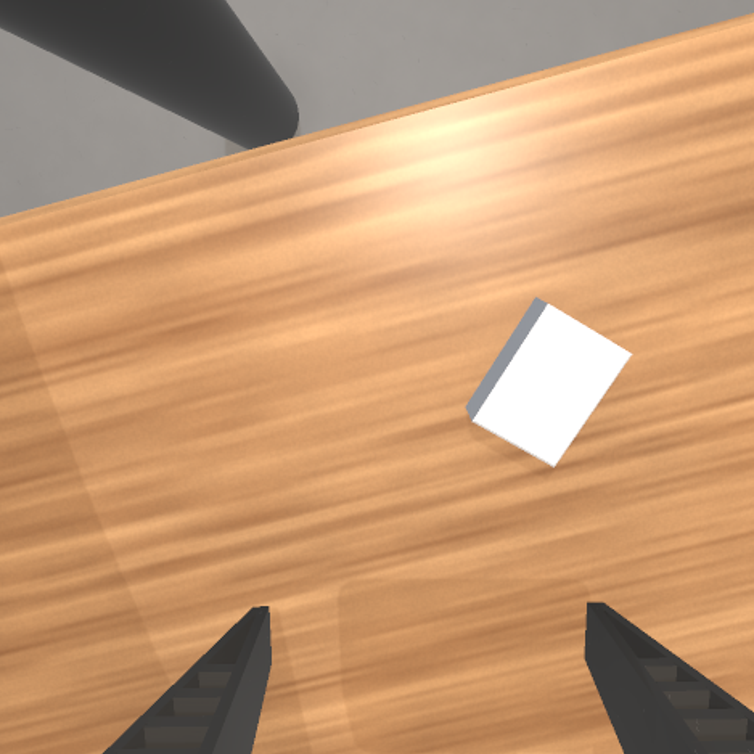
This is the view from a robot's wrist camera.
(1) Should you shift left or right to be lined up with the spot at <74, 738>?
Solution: Should be left.
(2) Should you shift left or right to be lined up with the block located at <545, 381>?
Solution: Should be right.
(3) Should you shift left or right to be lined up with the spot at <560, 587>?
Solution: Should be right.
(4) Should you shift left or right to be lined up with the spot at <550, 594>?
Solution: Should be right.
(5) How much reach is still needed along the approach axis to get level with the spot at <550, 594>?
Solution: 8 millimetres or so.
